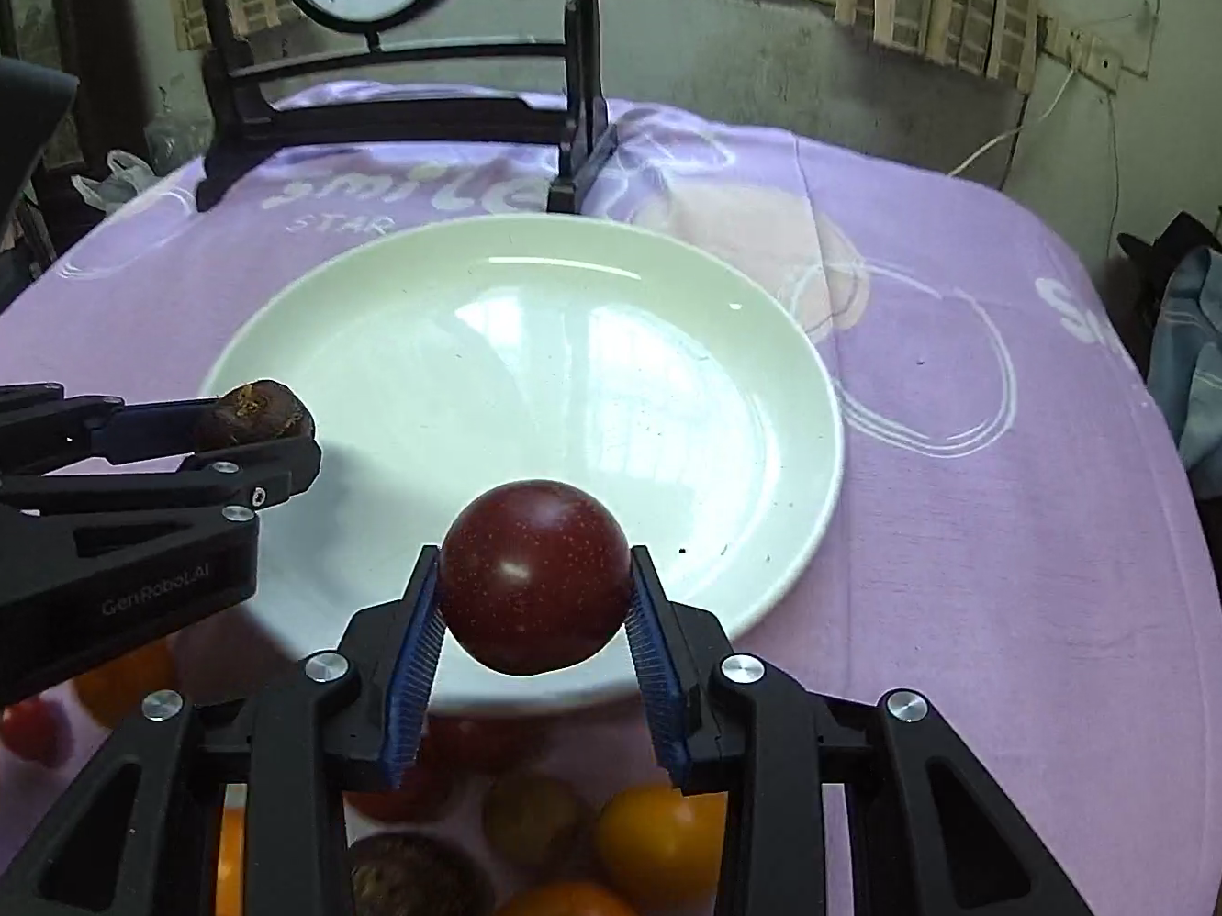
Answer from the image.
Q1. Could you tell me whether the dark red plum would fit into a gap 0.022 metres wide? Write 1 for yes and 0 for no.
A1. 0

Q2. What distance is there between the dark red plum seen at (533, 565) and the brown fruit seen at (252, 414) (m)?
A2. 0.116 metres.

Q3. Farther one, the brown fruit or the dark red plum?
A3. The brown fruit.

